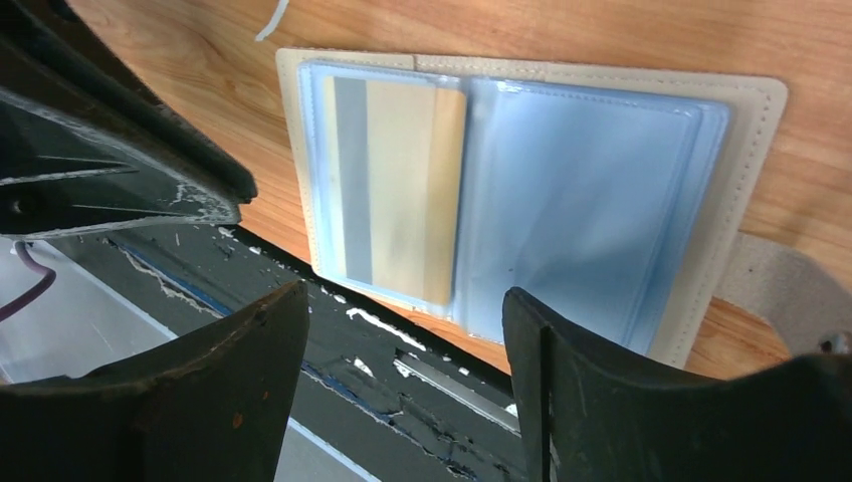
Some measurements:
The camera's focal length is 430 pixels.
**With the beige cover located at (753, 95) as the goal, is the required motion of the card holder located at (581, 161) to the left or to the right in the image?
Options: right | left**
right

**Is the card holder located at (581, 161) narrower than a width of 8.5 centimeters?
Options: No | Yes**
No

